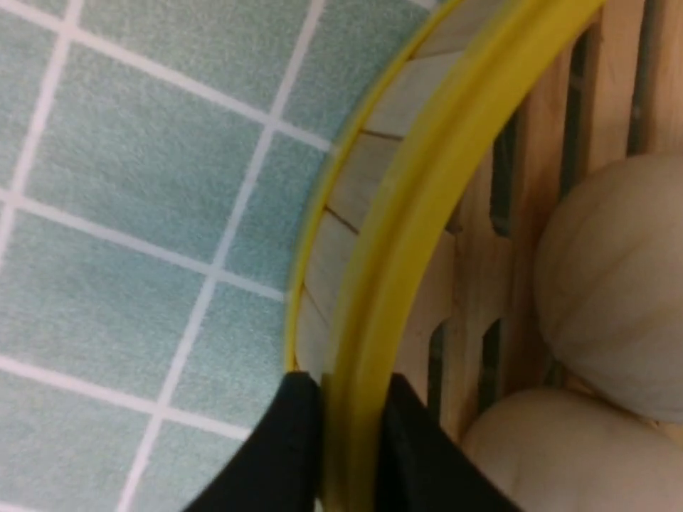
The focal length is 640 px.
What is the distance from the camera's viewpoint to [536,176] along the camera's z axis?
0.132 meters

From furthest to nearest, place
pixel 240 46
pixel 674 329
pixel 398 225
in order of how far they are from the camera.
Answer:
pixel 240 46 > pixel 674 329 > pixel 398 225

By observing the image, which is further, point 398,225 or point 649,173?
point 649,173

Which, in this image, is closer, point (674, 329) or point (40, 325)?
point (674, 329)

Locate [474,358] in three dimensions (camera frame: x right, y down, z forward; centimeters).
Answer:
(2.8, 2.2, 13.5)

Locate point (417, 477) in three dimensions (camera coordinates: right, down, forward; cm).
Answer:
(1.0, 2.8, 8.1)

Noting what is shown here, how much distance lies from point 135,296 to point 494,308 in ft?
0.260

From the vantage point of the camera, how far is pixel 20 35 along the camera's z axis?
0.127 m

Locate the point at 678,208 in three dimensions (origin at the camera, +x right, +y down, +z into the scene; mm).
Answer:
(59, -8, 114)

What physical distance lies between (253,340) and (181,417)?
26 millimetres

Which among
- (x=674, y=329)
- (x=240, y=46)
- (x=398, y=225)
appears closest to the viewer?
(x=398, y=225)

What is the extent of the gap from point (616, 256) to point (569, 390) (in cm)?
3.3

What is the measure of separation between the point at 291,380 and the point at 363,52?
0.074 m

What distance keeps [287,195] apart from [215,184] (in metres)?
0.016

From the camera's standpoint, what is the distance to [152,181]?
139 millimetres

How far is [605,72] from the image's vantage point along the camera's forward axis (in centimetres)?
13.0

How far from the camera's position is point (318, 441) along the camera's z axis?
0.325 feet

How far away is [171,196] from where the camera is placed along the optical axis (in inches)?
5.53

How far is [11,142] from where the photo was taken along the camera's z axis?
0.431 ft

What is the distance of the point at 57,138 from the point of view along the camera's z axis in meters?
0.133

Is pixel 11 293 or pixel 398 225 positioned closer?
pixel 398 225

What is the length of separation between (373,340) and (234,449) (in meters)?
0.087

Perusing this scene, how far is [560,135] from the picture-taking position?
0.431 feet
